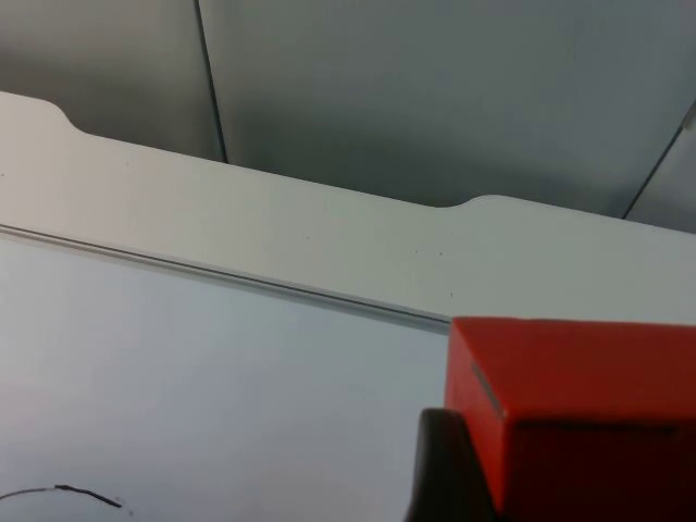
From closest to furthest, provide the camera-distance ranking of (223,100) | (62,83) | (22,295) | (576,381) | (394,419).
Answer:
(576,381), (394,419), (22,295), (223,100), (62,83)

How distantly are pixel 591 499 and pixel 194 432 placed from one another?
0.405 metres

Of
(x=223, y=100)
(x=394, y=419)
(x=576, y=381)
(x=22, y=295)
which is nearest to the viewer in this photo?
(x=576, y=381)

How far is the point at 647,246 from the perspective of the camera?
0.573 meters

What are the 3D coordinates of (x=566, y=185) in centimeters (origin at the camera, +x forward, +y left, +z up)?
(60.3, -19.8, 8.6)

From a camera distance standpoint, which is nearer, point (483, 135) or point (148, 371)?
point (148, 371)

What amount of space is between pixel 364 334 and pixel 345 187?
0.735 ft

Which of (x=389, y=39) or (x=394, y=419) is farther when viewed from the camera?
(x=389, y=39)

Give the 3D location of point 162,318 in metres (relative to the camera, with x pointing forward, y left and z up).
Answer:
(0.507, 0.140, -0.029)

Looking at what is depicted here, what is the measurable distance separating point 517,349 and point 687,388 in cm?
2.4

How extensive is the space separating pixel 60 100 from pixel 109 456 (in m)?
0.411

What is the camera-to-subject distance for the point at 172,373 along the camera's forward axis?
0.482 metres

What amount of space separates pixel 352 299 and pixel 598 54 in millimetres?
257

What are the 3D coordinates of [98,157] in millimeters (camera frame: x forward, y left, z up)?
(603, 224, 111)

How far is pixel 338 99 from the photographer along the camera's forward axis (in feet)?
1.929

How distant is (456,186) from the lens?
0.640m

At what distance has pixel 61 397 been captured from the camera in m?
0.468

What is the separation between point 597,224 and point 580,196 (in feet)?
0.128

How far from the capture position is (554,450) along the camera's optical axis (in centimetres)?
8.1

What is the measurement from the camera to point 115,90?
65.5 centimetres

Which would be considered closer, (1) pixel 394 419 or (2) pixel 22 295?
(1) pixel 394 419

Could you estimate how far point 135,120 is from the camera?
0.682 m

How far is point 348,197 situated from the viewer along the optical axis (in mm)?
589
